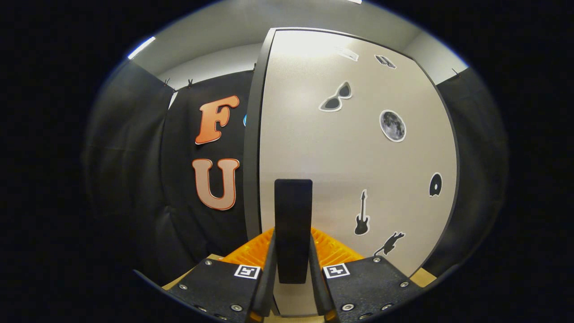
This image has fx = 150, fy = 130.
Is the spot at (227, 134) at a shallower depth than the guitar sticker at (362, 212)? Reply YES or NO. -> NO
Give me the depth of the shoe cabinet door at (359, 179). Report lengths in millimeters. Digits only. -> 153
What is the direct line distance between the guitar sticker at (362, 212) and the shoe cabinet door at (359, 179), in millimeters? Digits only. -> 45
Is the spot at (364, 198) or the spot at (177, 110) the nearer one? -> spot at (364, 198)
